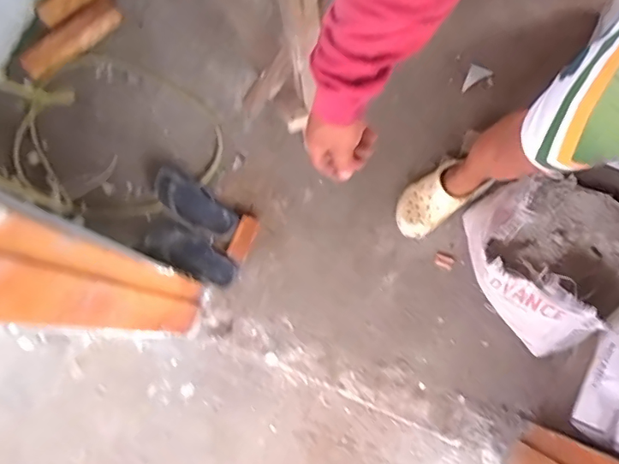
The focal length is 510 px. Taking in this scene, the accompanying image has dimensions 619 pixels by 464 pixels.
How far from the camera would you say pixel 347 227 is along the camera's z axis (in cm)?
122.2

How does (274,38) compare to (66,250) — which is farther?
(274,38)

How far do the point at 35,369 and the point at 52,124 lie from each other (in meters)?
0.577

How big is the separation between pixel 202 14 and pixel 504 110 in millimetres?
869

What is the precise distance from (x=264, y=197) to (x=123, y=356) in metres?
0.502

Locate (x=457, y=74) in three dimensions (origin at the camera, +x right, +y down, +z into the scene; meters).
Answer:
(0.380, -0.402, 1.284)

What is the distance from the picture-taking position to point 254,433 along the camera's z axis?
1.166 meters

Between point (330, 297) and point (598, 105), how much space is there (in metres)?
0.743

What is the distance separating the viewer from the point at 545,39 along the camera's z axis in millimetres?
1255

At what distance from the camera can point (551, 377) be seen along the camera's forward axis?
42.93 inches

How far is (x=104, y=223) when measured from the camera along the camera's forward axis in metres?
1.211

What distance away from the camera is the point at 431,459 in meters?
1.153

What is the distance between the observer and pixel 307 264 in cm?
120.4

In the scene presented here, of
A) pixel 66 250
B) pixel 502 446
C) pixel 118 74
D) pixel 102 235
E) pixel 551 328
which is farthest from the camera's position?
pixel 118 74

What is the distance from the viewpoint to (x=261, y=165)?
49.93 inches

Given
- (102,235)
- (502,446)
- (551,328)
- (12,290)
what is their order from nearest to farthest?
(12,290)
(551,328)
(502,446)
(102,235)

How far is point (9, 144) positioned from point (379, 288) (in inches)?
36.51

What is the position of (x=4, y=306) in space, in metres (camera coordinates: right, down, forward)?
(-0.318, 0.078, 0.552)

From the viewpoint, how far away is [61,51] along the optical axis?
1286 millimetres

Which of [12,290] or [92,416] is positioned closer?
[12,290]

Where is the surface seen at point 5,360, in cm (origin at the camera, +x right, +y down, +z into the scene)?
(-67.4, 28.7, 117.3)

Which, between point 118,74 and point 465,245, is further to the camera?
point 118,74

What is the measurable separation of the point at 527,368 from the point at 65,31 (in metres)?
1.368
